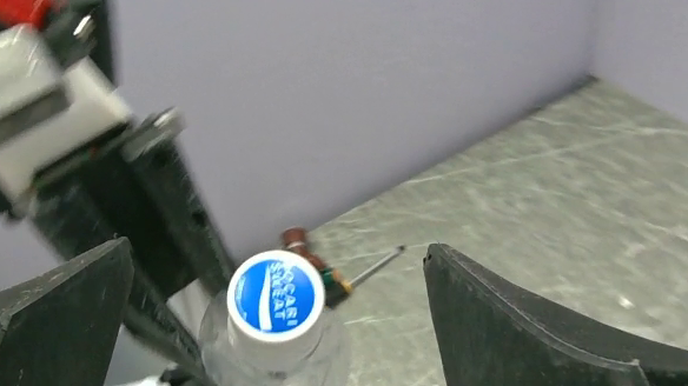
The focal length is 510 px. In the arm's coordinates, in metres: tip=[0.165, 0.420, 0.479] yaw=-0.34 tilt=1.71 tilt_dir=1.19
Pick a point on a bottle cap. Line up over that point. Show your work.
Bottle cap: at (277, 285)
Where the gripper would land: (292, 281)
Gap right in the image ≈ -0.005 m
Gap up in the image ≈ 0.000 m
Image right, in the arm's axes = (cos(yaw), sin(yaw)) = (cos(-0.34), sin(-0.34)) = (0.943, -0.333)
Image up, in the arm's axes = (-sin(yaw), cos(yaw)) = (0.333, 0.943)
Move = gap right × image right + gap up × image up = -0.005 × (0.943, -0.333) + 0.000 × (0.333, 0.943) = (-0.005, 0.002) m
New position = tip + move = (0.165, 0.420) + (-0.005, 0.002) = (0.160, 0.422) m
Length of the move = √((-0.005)² + 0.002²) = 0.005 m
Lined up before moving (within 0.02 m)? 0.005 < 0.02, so yes
